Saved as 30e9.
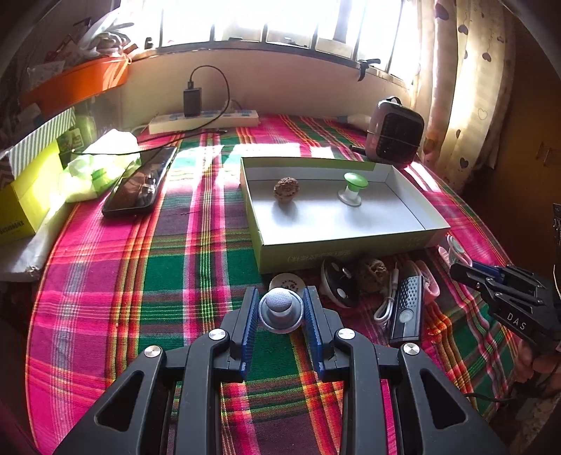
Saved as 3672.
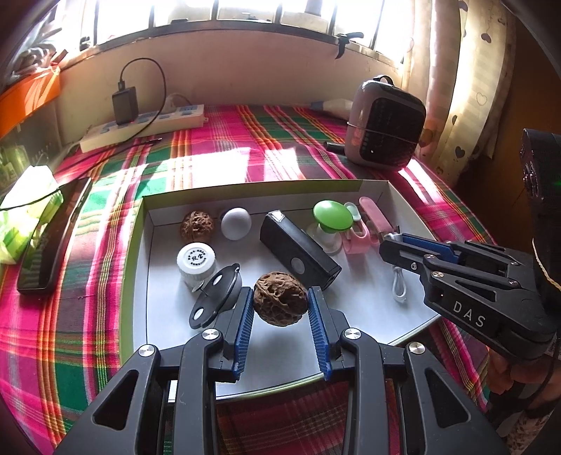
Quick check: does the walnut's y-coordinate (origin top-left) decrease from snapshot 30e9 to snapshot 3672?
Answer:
no
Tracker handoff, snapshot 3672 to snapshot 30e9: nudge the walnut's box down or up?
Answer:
up
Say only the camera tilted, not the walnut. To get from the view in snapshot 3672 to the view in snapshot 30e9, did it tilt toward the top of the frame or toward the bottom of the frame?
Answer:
toward the bottom of the frame
